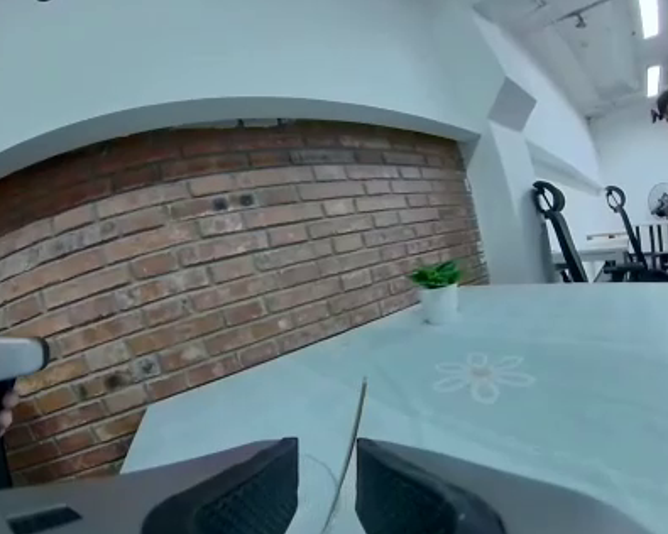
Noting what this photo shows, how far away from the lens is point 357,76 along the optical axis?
742 millimetres

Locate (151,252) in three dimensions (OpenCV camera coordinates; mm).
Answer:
(-437, -48, 543)

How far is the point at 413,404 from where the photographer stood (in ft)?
1.009

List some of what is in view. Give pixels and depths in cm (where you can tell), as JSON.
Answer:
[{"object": "handle", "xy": [354, 433]}, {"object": "small potted plant", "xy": [435, 289], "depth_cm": 60.0}]

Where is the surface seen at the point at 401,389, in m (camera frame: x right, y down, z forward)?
(0.106, 0.186, 0.356)

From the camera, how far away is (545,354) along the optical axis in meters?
0.327

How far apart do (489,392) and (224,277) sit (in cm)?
60.7

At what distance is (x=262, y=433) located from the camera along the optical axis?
31.6cm

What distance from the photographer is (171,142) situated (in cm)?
59.2

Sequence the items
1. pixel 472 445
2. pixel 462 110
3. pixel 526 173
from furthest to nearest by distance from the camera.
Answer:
pixel 526 173 > pixel 462 110 > pixel 472 445

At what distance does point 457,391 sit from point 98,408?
770 mm

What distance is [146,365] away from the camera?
0.497 m

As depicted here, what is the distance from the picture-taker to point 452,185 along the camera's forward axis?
43.02 inches

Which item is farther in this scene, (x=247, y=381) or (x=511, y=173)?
(x=511, y=173)

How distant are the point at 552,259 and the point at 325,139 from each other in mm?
1302

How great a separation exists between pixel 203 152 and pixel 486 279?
1253mm

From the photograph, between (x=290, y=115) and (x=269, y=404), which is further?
(x=290, y=115)

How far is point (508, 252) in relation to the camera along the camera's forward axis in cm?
105.9
